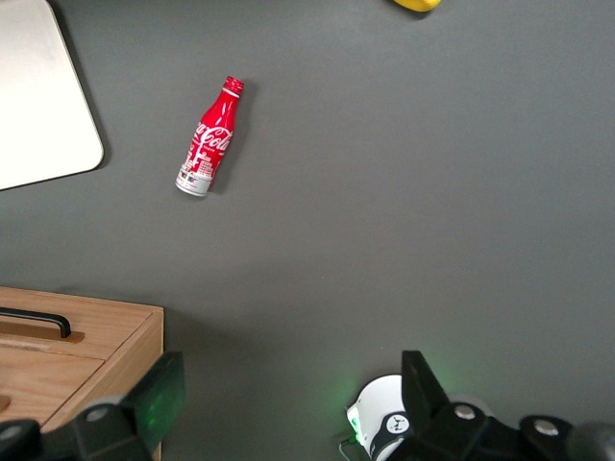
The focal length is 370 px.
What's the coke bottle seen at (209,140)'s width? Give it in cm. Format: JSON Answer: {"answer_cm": 5.2}
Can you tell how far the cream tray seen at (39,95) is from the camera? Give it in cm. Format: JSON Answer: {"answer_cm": 58.7}
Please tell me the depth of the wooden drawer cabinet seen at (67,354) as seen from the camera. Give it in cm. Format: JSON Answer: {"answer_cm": 52.4}
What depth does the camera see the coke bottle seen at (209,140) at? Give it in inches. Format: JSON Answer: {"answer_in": 21.8}
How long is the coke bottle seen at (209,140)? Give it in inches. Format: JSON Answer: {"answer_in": 7.5}
